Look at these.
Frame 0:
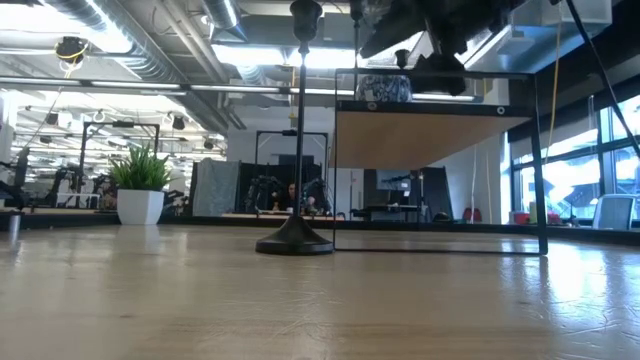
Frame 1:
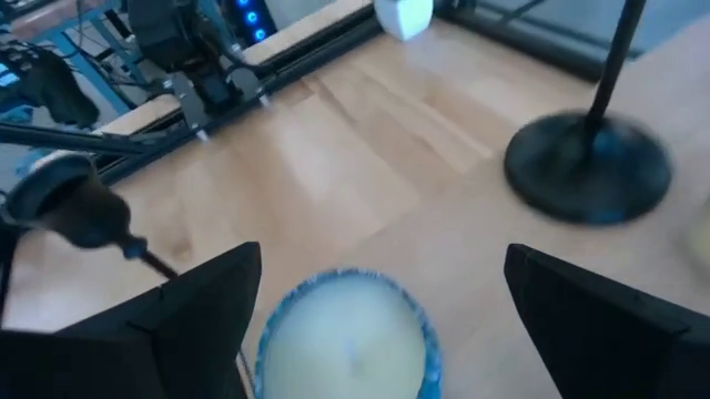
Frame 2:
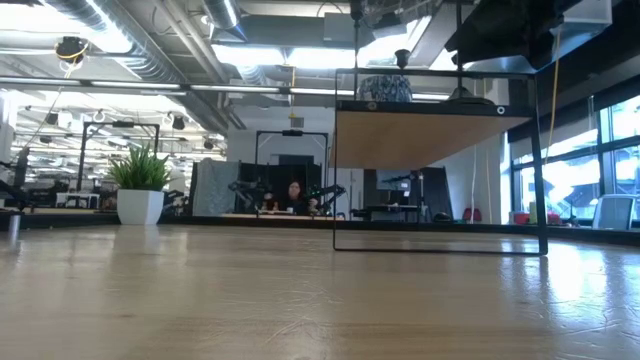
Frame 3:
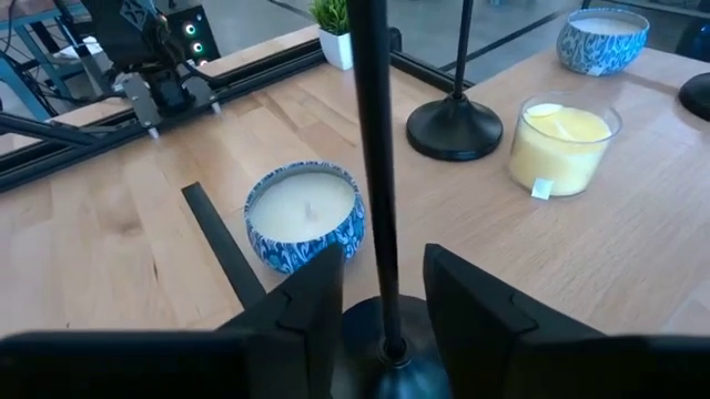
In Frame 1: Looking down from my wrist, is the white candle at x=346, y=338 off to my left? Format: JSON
{"answer": true}
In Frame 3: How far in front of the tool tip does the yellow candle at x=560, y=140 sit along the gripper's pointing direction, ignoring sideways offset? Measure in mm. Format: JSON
{"answer_mm": 91}
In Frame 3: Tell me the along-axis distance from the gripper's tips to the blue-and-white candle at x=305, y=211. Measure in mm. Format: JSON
{"answer_mm": 72}
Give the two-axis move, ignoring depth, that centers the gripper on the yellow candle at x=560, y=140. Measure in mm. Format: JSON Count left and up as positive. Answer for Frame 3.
{"left_mm": -98, "up_mm": 18}
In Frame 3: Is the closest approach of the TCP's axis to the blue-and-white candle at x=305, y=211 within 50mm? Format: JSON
{"answer": true}
